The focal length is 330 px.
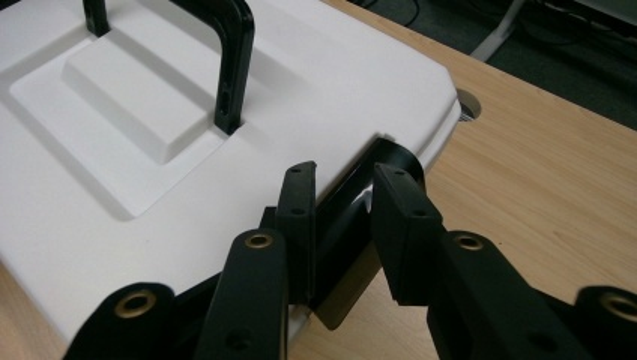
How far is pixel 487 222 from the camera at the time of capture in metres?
0.280

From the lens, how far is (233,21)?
4.38 inches

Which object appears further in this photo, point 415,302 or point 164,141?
point 164,141

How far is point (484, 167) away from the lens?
1.016 feet

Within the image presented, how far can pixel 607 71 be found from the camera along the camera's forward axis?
1384 mm

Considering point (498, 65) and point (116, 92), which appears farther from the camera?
point (498, 65)

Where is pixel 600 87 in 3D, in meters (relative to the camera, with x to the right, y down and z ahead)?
(1.158, -0.378, 1.330)

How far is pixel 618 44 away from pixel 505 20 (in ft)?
1.957

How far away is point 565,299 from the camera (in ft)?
0.817

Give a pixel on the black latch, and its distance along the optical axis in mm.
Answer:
[353, 203], 98 mm

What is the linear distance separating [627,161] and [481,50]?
1.222 m

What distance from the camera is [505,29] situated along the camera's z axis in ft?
4.529

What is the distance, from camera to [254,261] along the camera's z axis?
0.063 m

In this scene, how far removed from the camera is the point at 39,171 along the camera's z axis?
0.122 m

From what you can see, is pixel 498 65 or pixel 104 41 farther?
pixel 498 65

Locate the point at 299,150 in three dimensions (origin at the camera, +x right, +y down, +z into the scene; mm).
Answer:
(-7, -11, 126)

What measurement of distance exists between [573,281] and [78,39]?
368mm
